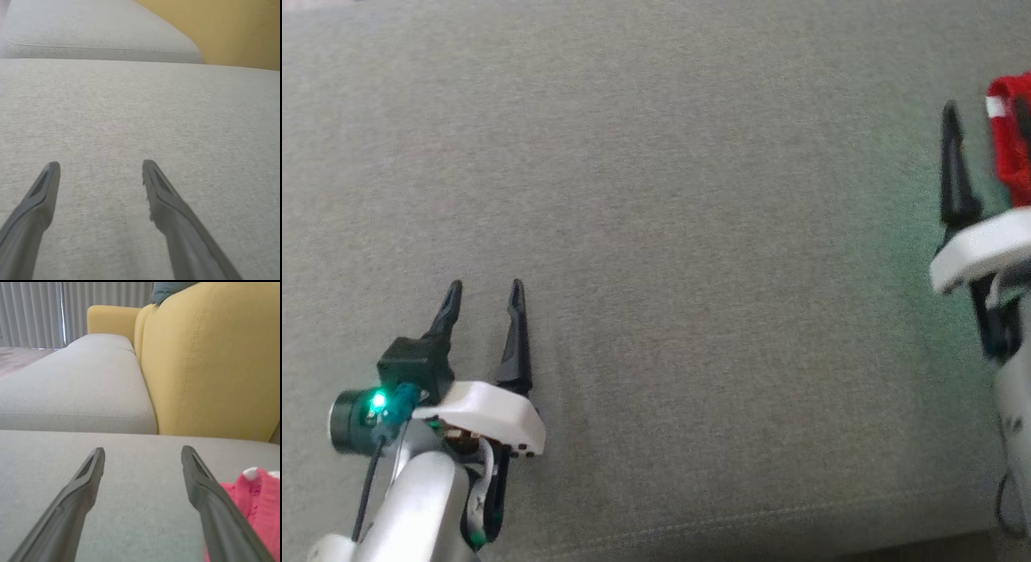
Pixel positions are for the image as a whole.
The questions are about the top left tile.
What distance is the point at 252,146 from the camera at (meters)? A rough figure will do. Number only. 0.22
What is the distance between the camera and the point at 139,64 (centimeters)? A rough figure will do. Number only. 34
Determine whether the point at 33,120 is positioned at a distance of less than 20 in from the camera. Yes.
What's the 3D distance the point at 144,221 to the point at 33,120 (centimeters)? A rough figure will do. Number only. 13
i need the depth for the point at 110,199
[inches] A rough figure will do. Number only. 5
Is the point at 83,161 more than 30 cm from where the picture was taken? No.
